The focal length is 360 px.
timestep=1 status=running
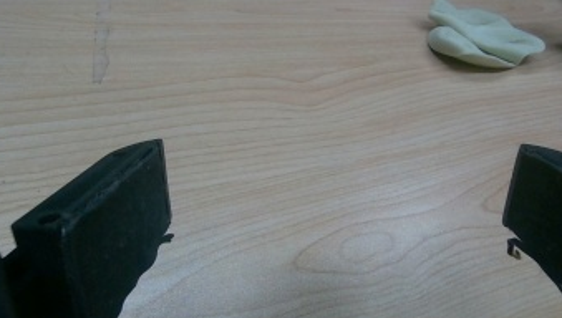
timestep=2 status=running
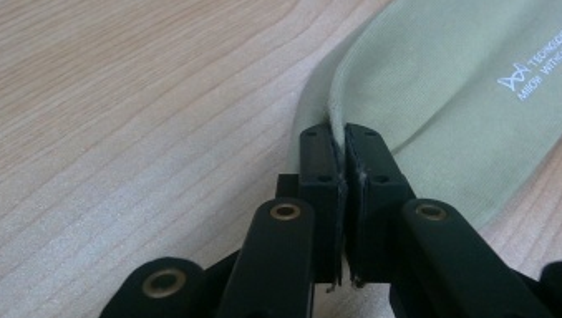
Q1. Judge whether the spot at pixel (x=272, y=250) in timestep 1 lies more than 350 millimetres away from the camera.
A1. no

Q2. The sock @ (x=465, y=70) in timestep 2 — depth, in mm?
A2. The sock @ (x=465, y=70) in timestep 2 sits 115 millimetres from the camera.

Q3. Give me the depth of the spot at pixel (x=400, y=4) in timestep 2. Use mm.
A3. From where the picture was taken, the spot at pixel (x=400, y=4) in timestep 2 is about 122 millimetres away.

